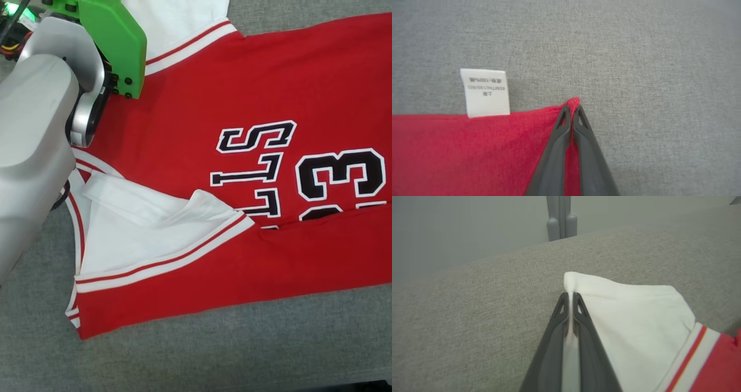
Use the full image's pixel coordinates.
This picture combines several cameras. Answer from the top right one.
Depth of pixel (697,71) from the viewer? About 13.1 cm.
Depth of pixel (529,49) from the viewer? About 11.5 cm.
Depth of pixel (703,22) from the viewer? About 15.8 cm.
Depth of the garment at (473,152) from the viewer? About 8.5 cm.
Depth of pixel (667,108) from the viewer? About 11.5 cm.
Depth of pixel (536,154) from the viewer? About 8.9 cm.
